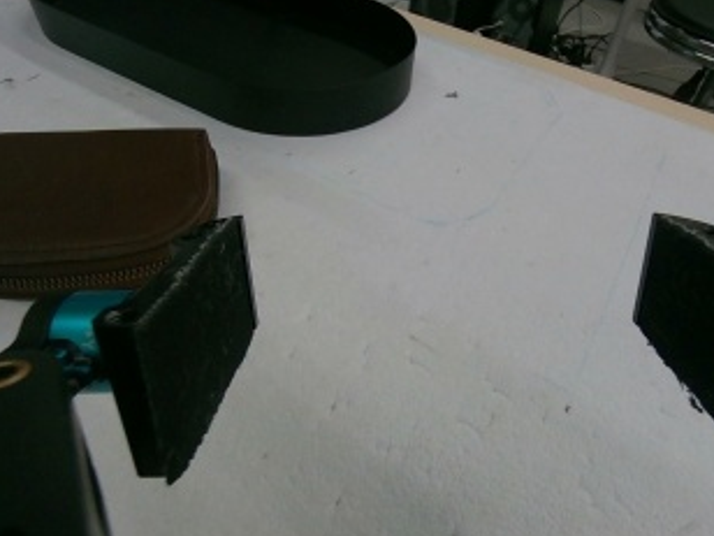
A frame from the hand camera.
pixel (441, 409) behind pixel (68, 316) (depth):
96 mm
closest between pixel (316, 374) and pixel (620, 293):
Pixel (316, 374)
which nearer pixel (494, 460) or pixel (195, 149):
Pixel (494, 460)
